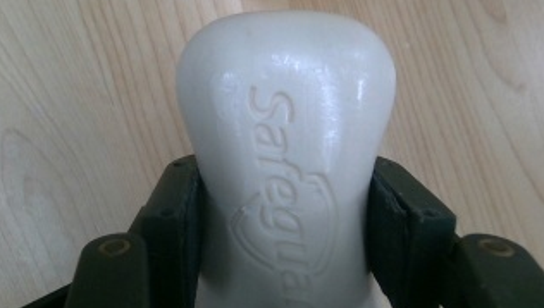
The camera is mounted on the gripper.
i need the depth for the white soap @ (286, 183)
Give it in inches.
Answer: 2.8
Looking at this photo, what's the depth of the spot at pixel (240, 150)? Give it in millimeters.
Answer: 70
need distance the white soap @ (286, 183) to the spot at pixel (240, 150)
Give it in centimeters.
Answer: 1.1
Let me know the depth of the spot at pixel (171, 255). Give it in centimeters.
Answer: 6.7
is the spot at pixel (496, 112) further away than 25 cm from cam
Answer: nope
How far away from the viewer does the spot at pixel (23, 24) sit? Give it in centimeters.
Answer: 14.8
